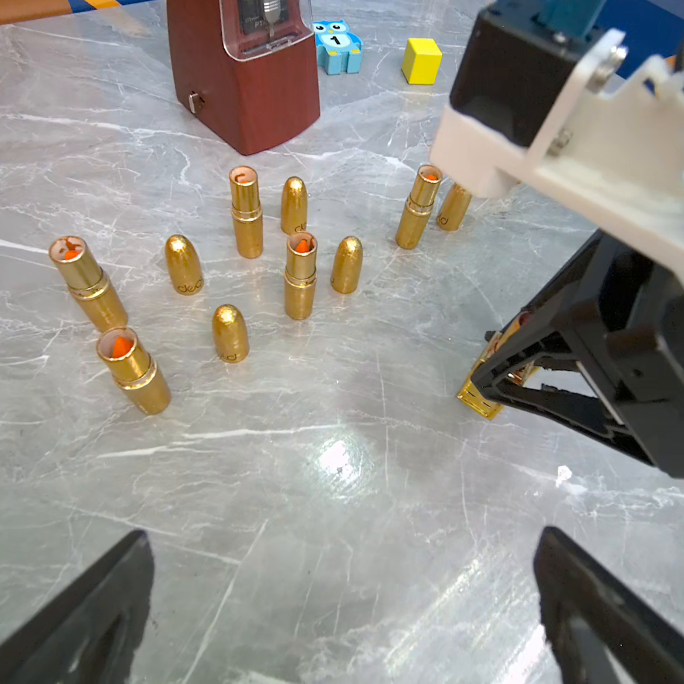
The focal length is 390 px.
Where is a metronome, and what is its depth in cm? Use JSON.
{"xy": [247, 105], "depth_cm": 30.0}
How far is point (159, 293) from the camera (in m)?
0.250
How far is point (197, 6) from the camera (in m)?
0.275
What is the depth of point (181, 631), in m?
0.169
